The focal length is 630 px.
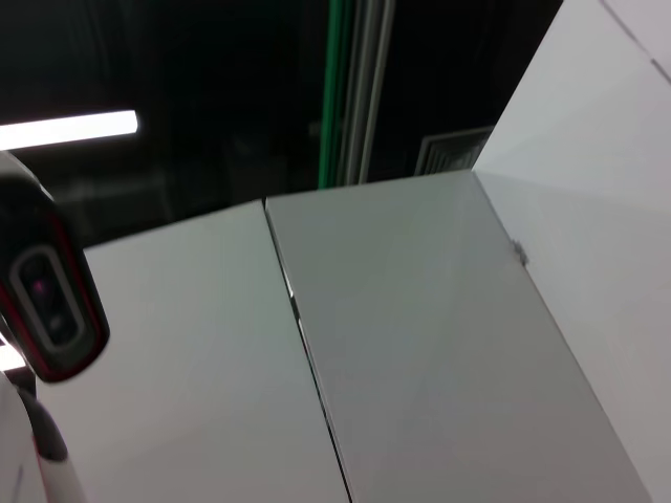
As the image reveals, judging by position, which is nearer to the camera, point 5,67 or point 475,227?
point 475,227

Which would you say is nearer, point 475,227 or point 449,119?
point 475,227

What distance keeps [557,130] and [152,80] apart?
2.630 meters

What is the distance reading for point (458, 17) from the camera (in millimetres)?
3193

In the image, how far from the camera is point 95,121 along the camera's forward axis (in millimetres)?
3313

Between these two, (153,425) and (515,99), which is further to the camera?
(515,99)

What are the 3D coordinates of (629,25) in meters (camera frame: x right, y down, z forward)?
(0.367, -0.292, 0.820)

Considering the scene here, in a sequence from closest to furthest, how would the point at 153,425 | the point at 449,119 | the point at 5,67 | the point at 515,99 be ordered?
the point at 153,425 → the point at 515,99 → the point at 5,67 → the point at 449,119

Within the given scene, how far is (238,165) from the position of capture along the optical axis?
3.784 metres

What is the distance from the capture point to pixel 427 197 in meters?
1.133

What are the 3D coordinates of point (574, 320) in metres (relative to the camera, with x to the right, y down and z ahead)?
(0.364, 0.105, 1.004)

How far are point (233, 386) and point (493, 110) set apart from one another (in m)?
3.254

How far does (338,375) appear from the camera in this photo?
3.044ft

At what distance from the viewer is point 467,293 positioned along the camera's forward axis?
1.035m

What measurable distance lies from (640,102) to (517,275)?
1.155 feet

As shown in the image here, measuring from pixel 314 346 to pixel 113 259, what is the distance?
342 mm

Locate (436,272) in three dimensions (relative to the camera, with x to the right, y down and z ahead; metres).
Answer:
(0.155, 0.033, 1.048)

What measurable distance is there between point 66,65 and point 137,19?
43.1cm

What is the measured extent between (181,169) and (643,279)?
319.3 centimetres

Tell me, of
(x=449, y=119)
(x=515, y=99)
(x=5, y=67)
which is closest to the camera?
(x=515, y=99)

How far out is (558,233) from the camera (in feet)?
3.301

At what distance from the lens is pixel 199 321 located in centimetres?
95.0

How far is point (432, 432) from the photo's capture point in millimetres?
902
